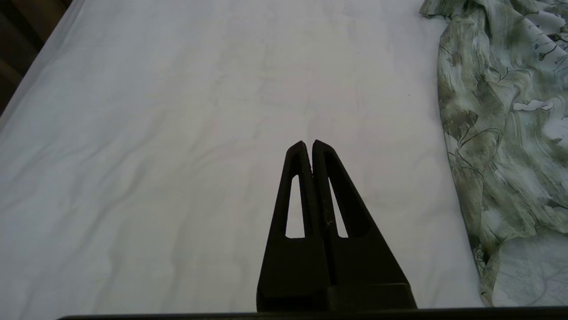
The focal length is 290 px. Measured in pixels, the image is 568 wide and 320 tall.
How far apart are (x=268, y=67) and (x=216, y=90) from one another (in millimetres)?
85

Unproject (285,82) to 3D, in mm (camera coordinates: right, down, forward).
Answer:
(2, -118, 415)

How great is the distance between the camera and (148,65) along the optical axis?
43.7cm

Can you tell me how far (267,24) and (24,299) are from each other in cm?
47.5

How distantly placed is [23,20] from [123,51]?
1.25 m

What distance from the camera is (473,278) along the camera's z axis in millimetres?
276

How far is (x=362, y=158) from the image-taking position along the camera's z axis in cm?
35.0

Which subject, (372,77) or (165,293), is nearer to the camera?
(165,293)

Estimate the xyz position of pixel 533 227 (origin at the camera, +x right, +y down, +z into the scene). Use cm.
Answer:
(25.3, 6.4, 28.8)

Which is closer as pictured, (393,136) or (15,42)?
(393,136)

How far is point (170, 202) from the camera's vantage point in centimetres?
33.0

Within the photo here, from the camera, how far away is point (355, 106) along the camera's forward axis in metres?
0.39

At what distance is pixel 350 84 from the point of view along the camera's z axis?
410 mm

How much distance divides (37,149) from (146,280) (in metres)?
0.23

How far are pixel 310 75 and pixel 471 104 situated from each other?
21.6cm

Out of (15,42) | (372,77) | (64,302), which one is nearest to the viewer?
(64,302)

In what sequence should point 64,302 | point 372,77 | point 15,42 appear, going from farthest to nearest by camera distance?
point 15,42, point 372,77, point 64,302

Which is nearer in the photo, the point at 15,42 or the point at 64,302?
the point at 64,302

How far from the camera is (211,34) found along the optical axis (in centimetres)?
46.7

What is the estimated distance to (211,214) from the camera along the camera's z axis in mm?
323

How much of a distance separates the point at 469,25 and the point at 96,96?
55.2cm

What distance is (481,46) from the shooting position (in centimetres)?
41.8

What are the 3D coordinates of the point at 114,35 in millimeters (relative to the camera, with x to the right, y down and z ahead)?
(-279, -212, 472)
